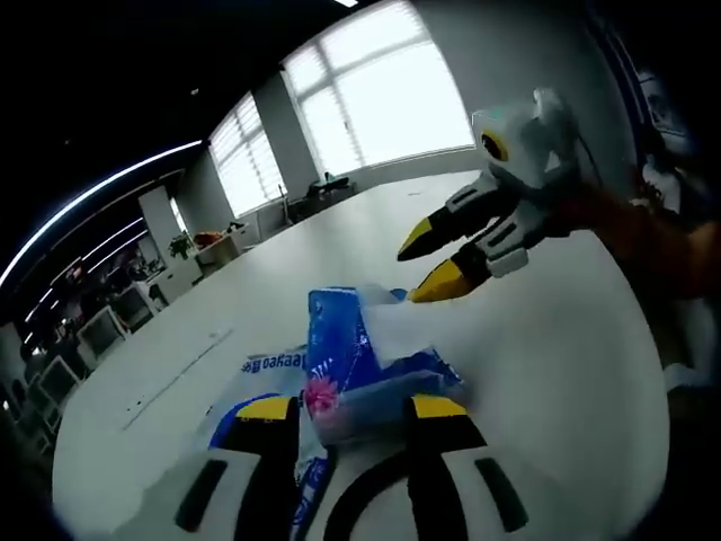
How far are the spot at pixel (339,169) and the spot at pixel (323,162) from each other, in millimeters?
I get 251 millimeters.
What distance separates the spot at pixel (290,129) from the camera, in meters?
It's roughly 2.529 meters from the lens.
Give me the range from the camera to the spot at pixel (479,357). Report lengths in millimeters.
181 millimeters, roughly.
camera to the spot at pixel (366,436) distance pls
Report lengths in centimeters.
Roughly 13.0 centimeters from the viewpoint.
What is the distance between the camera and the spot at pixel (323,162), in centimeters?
262.2 centimeters from the camera.
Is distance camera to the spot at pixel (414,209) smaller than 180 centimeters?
Yes
